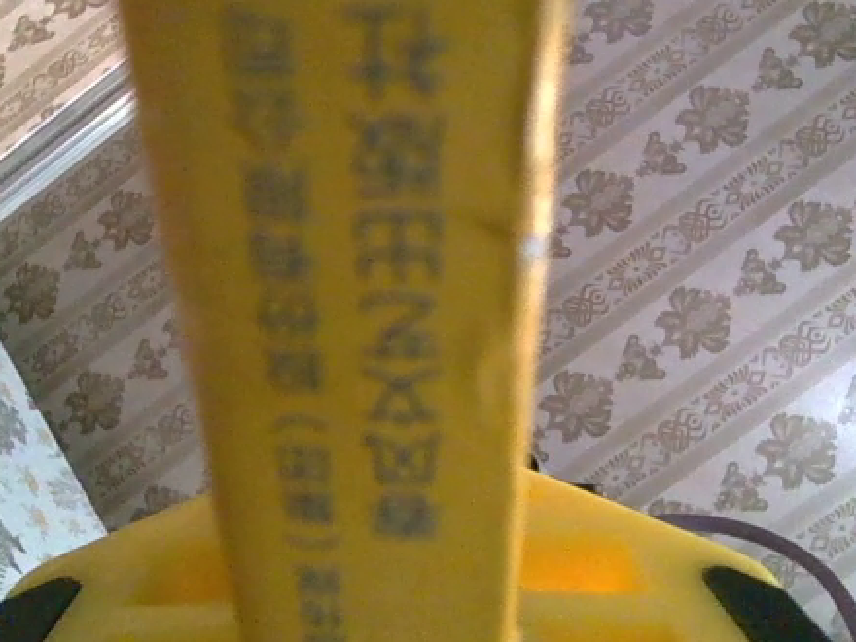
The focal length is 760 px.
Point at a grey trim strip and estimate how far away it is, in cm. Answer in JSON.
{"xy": [102, 111], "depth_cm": 81.1}
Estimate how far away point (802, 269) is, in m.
0.692
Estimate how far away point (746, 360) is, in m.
0.690
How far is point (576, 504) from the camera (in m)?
0.076
